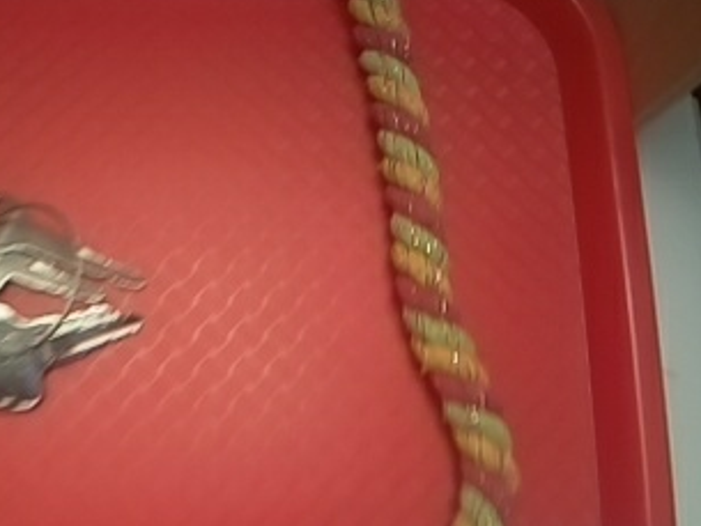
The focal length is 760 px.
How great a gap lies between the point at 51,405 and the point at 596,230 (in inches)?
7.87

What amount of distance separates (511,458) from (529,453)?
0.019 metres

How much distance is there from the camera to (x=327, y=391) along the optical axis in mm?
258

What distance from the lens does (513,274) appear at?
28.5 cm

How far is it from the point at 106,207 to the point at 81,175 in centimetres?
1.5

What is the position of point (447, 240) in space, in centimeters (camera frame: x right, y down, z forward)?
(3.4, -0.8, 28.4)

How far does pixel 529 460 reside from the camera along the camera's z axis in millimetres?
267

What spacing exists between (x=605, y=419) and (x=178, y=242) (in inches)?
6.27

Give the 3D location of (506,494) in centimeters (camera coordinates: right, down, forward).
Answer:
(5.1, 7.4, 24.9)

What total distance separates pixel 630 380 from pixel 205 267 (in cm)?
14.9

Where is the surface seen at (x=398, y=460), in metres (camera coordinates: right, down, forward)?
(0.017, 0.066, 0.257)

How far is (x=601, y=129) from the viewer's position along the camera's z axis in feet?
0.972

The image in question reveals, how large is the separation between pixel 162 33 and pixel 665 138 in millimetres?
196

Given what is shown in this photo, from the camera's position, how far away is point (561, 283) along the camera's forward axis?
288mm

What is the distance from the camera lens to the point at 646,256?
0.284 m

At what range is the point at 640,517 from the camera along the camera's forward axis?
26.1 cm

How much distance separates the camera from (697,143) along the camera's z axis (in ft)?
1.060

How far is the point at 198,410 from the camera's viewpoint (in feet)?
0.810
